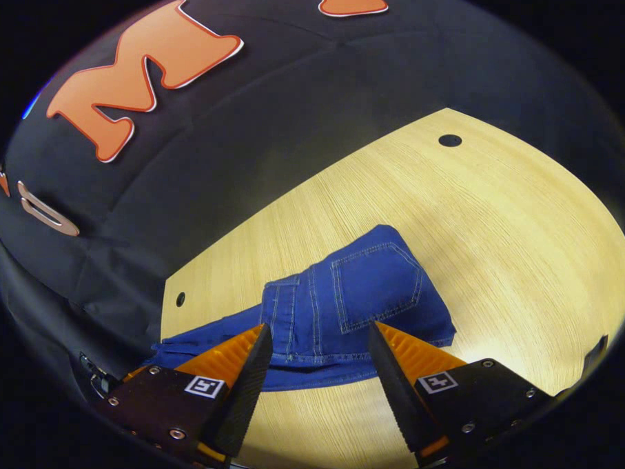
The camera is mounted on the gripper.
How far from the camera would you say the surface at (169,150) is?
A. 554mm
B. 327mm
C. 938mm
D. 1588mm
B.
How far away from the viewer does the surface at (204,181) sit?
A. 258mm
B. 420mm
B.
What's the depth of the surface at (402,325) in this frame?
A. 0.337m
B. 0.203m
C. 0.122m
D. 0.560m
B.
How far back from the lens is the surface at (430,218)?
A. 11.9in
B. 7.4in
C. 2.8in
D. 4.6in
A.
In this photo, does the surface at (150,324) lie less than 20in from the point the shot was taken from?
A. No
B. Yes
A.
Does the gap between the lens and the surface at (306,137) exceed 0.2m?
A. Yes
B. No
A.
